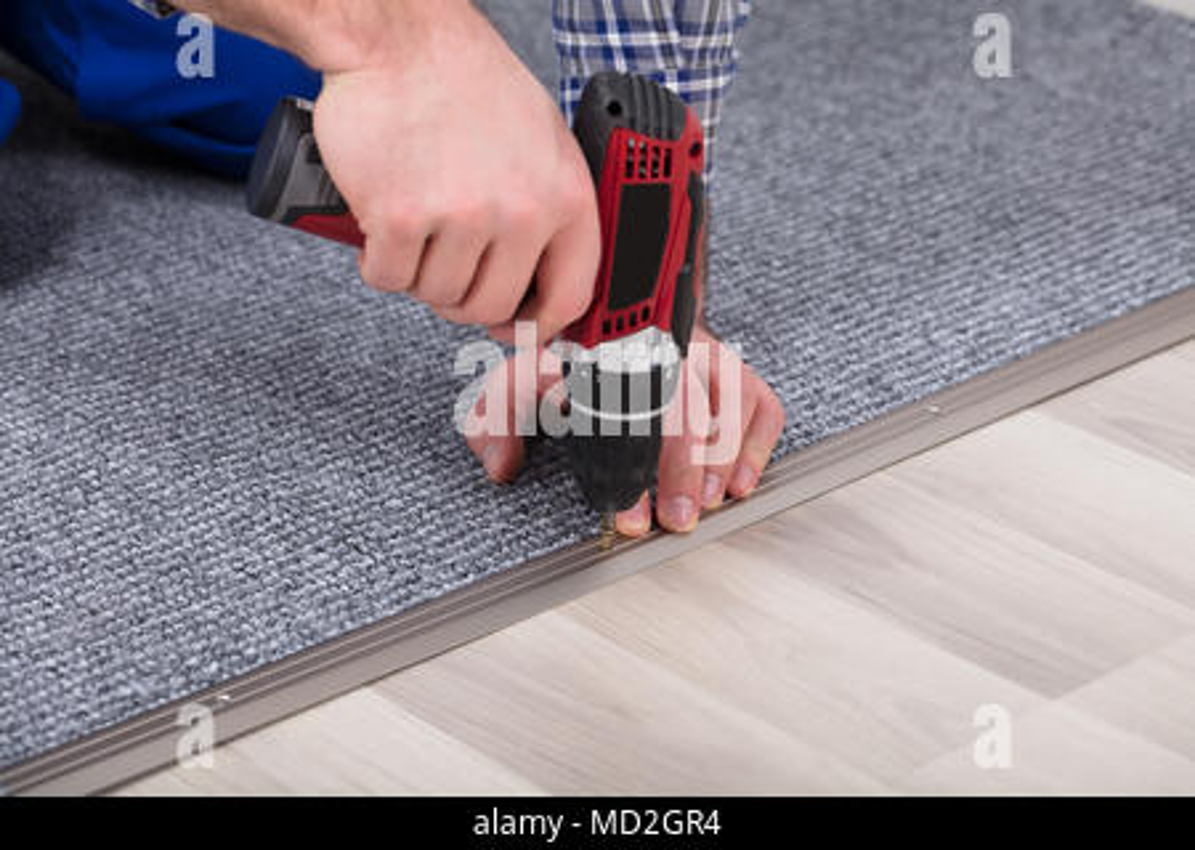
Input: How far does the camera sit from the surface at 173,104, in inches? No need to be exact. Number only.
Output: 52
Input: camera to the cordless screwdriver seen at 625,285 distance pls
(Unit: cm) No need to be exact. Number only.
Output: 100
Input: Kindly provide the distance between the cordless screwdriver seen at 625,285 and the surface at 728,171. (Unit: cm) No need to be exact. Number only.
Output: 38
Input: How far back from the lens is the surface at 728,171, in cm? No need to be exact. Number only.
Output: 137
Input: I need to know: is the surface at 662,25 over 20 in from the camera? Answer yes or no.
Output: yes
